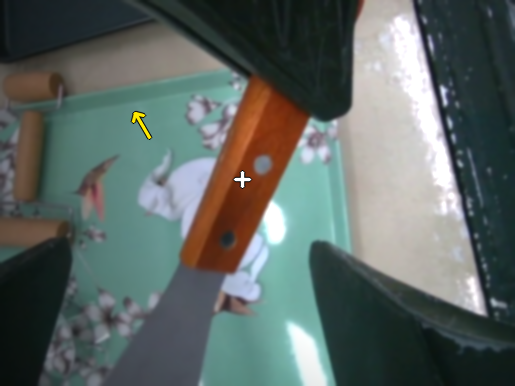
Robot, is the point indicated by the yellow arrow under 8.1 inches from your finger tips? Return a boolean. False
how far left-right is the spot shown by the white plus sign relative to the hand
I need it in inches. Right by 0.8 inches.
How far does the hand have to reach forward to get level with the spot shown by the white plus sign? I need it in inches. Roughly 0.5 inches.
